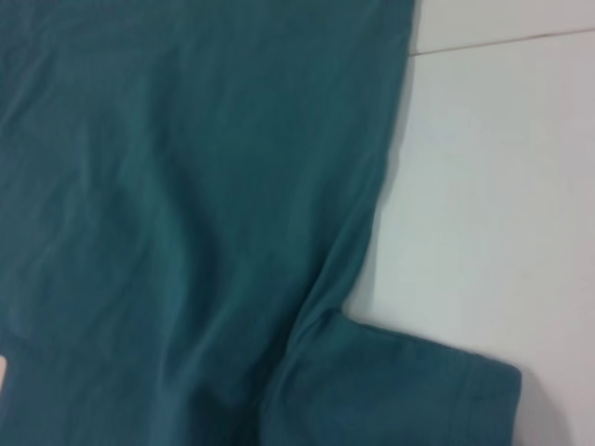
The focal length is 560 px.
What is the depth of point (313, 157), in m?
0.288
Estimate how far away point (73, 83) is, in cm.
37.8
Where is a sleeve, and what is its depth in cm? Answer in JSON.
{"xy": [358, 385], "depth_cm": 22.0}
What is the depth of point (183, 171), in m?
0.306
